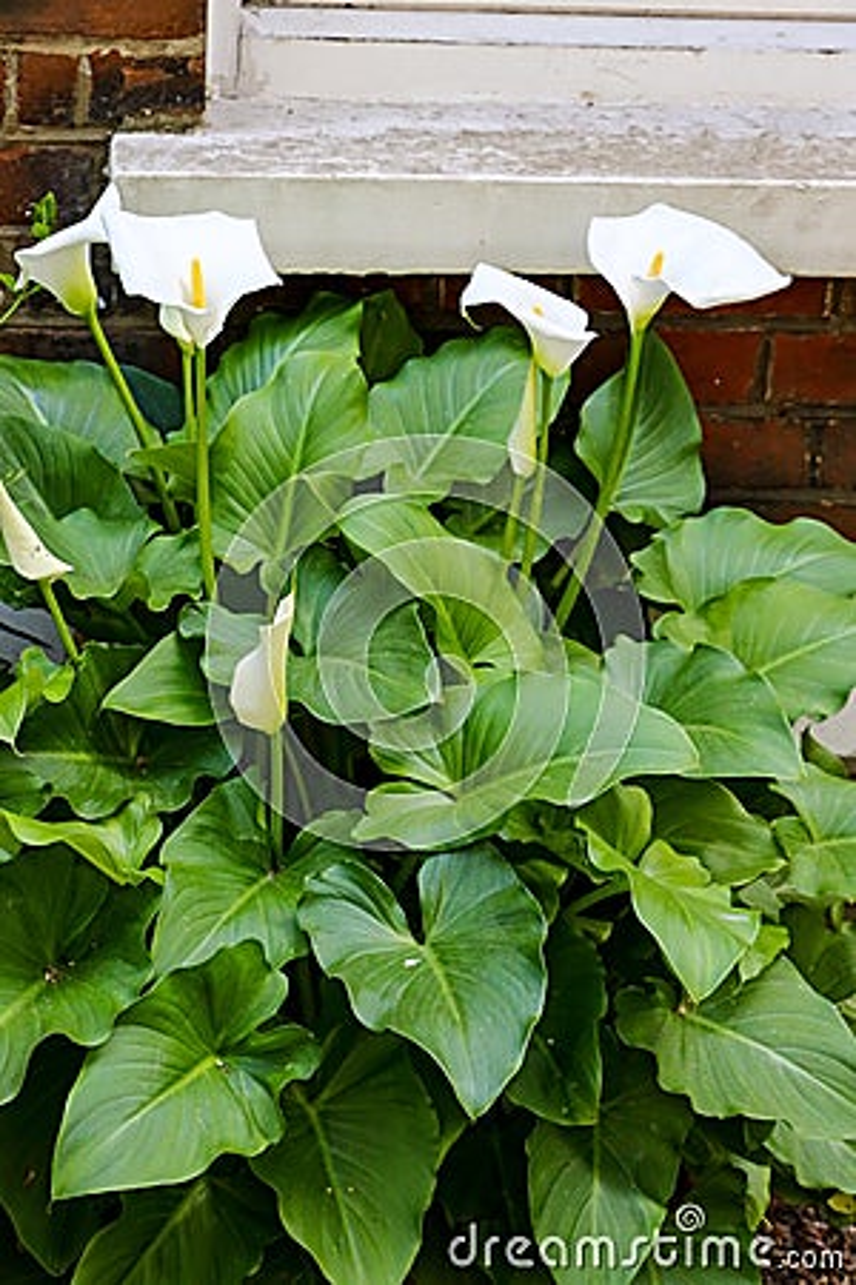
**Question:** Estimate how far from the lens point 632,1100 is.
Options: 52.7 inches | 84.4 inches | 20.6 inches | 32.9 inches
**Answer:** 84.4 inches

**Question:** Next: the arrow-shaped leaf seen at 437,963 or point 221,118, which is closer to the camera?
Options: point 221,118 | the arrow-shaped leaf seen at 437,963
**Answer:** the arrow-shaped leaf seen at 437,963

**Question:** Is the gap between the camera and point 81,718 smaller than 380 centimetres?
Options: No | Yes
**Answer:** Yes

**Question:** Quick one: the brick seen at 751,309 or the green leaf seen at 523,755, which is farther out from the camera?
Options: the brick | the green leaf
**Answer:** the brick

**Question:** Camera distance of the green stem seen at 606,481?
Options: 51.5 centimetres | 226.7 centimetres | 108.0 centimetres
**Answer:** 226.7 centimetres

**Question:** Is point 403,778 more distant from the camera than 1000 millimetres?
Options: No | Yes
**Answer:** Yes

